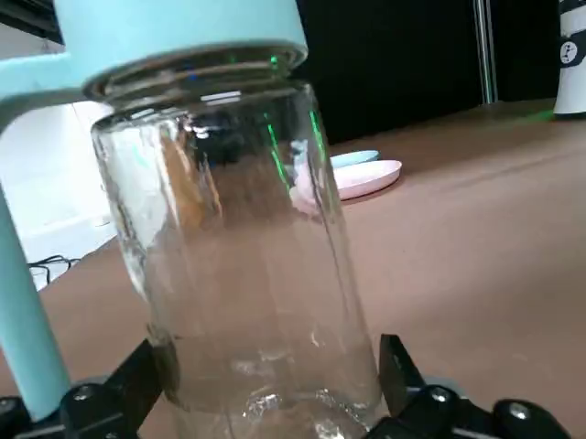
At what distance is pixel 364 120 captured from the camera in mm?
1283

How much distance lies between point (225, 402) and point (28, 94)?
0.108 m

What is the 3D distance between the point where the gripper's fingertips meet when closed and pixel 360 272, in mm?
166

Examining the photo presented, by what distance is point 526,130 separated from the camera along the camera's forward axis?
67.7 centimetres

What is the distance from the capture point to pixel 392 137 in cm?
109.3

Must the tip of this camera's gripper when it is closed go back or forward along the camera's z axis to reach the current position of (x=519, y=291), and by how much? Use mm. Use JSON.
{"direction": "forward", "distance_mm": 67}

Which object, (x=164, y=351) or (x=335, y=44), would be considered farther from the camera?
(x=335, y=44)

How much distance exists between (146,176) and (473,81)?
4.741ft

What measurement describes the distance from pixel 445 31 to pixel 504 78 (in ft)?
0.858

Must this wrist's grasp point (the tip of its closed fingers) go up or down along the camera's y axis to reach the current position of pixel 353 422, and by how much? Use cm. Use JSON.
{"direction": "down", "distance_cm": 2.1}

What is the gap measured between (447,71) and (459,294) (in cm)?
124.8

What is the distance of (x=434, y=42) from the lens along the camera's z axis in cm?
122.0

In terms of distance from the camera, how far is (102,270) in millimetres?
527

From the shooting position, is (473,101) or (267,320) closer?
(267,320)

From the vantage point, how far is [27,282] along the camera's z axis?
10.0 centimetres

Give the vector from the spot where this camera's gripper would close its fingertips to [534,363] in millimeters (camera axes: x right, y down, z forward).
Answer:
(123, 16, 12)

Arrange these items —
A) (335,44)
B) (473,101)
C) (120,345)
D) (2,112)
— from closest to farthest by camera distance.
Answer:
1. (2,112)
2. (120,345)
3. (335,44)
4. (473,101)

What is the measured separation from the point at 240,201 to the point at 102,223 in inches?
40.02

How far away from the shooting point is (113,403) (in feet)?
0.309

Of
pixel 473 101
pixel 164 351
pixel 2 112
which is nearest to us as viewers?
pixel 2 112

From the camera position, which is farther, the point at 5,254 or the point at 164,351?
the point at 164,351

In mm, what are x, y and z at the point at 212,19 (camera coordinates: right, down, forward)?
(-21, -53, 91)

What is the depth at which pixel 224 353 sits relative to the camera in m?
0.113

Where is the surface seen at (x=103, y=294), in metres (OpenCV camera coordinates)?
(-0.231, 0.084, 0.426)

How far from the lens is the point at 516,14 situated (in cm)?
110.0

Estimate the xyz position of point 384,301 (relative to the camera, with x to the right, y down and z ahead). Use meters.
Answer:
(0.064, 0.055, 0.254)

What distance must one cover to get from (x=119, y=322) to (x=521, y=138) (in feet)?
2.263
